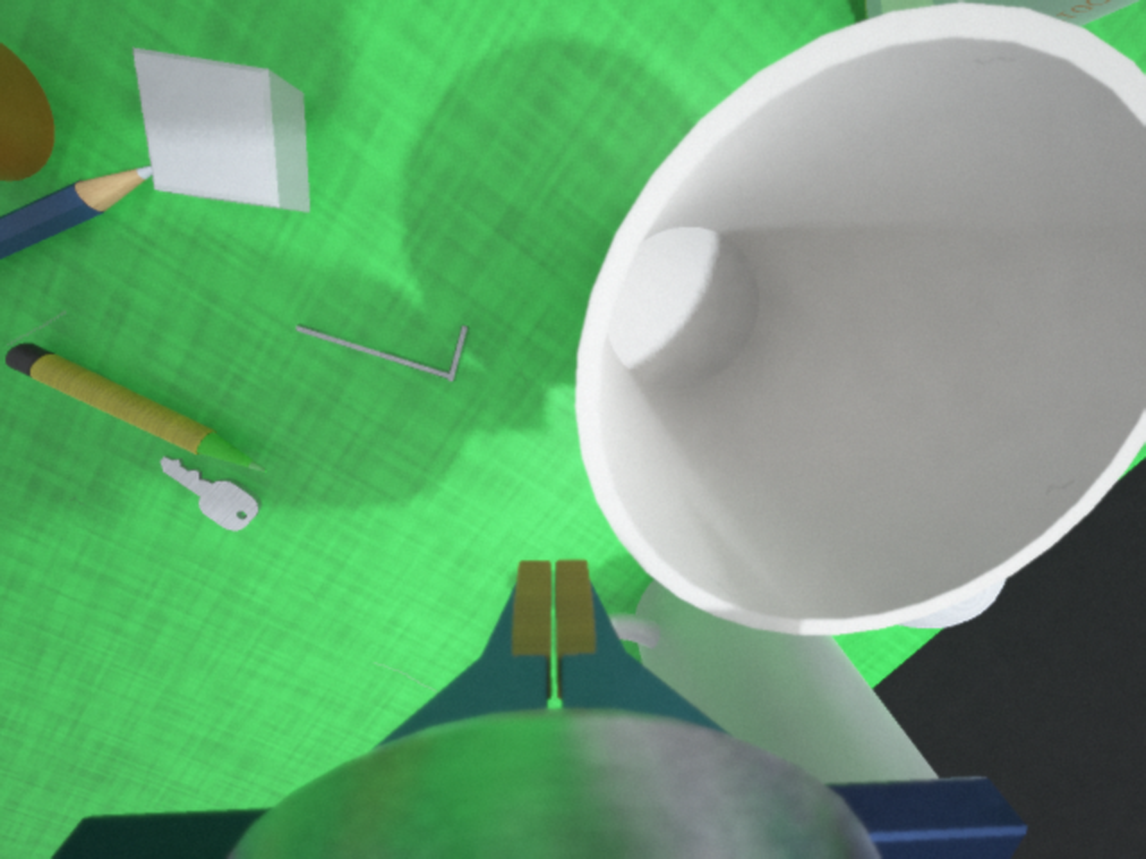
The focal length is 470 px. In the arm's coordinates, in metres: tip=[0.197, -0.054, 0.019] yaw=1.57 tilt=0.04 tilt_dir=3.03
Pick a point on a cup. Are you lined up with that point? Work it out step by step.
Cup: pixel (878, 323)
Spot straight below the gripper: (551, 438)
Gap right in the picture ≈ 0.082 m
Gap up in the picture ≈ 0.052 m
Picture right, in the arm's axes = (cos(yaw), sin(yaw)) = (cos(1.57), sin(1.57)) = (0.001, 1.000)
Picture up, in the arm's axes = (-sin(yaw), cos(yaw)) = (-1.000, 0.001)
Move = gap right × picture right + gap up × picture up = 0.082 × (0.001, 1.000) + 0.052 × (-1.000, 0.001) = (-0.052, 0.082) m
Goal = tip + move = (0.197, -0.054) + (-0.052, 0.082) = (0.145, 0.028) m
Distance to move = √((-0.052)² + 0.082²) = 0.097 m
Lined up (within 0.02 m)? 0.097 ≥ 0.02, so no
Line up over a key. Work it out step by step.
Key: pixel (217, 494)
Spot straight below the gripper: (551, 438)
Gap right in the picture ≈ -0.131 m
Gap up in the picture ≈ -0.021 m
Picture right, in the arm's axes = (cos(yaw), sin(yaw)) = (cos(1.57), sin(1.57)) = (0.001, 1.000)
Picture up, in the arm's axes = (-sin(yaw), cos(yaw)) = (-1.000, 0.001)
Move = gap right × picture right + gap up × picture up = -0.131 × (0.001, 1.000) + (-0.021) × (-1.000, 0.001) = (0.021, -0.131) m
Goal = tip + move = (0.197, -0.054) + (0.021, -0.131) = (0.218, -0.185) m
Distance to move = √(0.021² + (-0.131)²) = 0.133 m
Lined up before the move (within 0.02 m)? 0.133 ≥ 0.02, so no
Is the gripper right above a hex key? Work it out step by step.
Hex key: pixel (393, 357)
Spot straight below the gripper: (551, 438)
Gap right in the picture ≈ -0.056 m
Gap up in the picture ≈ 0.033 m
Picture right, in the arm's axes = (cos(yaw), sin(yaw)) = (cos(1.57), sin(1.57)) = (0.001, 1.000)
Picture up, in the arm's axes = (-sin(yaw), cos(yaw)) = (-1.000, 0.001)
Move = gap right × picture right + gap up × picture up = -0.056 × (0.001, 1.000) + 0.033 × (-1.000, 0.001) = (-0.033, -0.056) m
Goal = tip + move = (0.197, -0.054) + (-0.033, -0.056) = (0.164, -0.110) m
Distance to move = √((-0.033)² + (-0.056)²) = 0.065 m
Lined up (within 0.02 m)? 0.065 ≥ 0.02, so no
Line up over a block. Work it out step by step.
Block: pixel (222, 131)
Spot straight below the gripper: (551, 438)
Gap right in the picture ≈ -0.088 m
Gap up in the picture ≈ 0.099 m
Picture right, in the arm's axes = (cos(yaw), sin(yaw)) = (cos(1.57), sin(1.57)) = (0.001, 1.000)
Picture up, in the arm's axes = (-sin(yaw), cos(yaw)) = (-1.000, 0.001)
Move = gap right × picture right + gap up × picture up = -0.088 × (0.001, 1.000) + 0.099 × (-1.000, 0.001) = (-0.099, -0.088) m
Goal = tip + move = (0.197, -0.054) + (-0.099, -0.088) = (0.098, -0.142) m
Distance to move = √((-0.099)² + (-0.088)²) = 0.132 m
Lined up before the move (within 0.02 m)? 0.132 ≥ 0.02, so no
